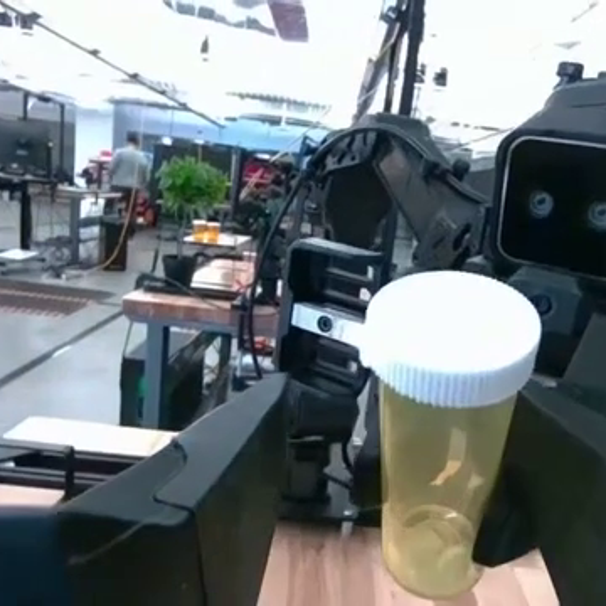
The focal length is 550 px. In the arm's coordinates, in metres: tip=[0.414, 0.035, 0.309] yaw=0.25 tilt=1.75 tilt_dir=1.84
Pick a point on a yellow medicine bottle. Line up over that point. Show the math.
Yellow medicine bottle: at (441, 463)
Where the gripper would land: (389, 539)
Gap right in the image: about 0.005 m
Gap up in the image: about -0.018 m (measured parallel to the ground, though from here the point appears above the landing spot)
Image right, in the arm's axes = (cos(yaw), sin(yaw)) = (cos(0.25), sin(0.25)) = (0.969, 0.247)
Image up, in the arm's axes = (-sin(yaw), cos(yaw)) = (-0.247, 0.969)
Move = gap right * image right + gap up * image up = 0.005 * (0.969, 0.247) + (-0.018) * (-0.247, 0.969) = (0.009, -0.016) m
Target = tip + move = (0.414, 0.035) + (0.009, -0.016) = (0.423, 0.019) m
Length of the move = sqrt(0.009^2 + (-0.016)^2) = 0.018 m
Already lined up (within 0.02 m)? 0.018 < 0.02, so yes
